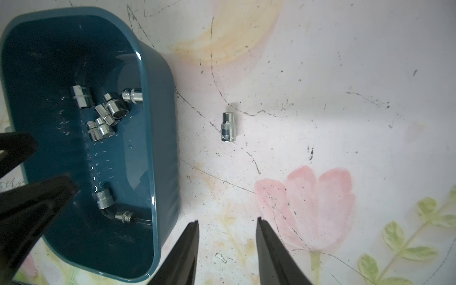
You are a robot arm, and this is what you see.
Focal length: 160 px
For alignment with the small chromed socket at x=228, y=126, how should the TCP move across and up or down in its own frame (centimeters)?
0.2 centimeters right; 2.4 centimeters up
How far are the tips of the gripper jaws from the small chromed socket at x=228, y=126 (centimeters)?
9.8 centimeters
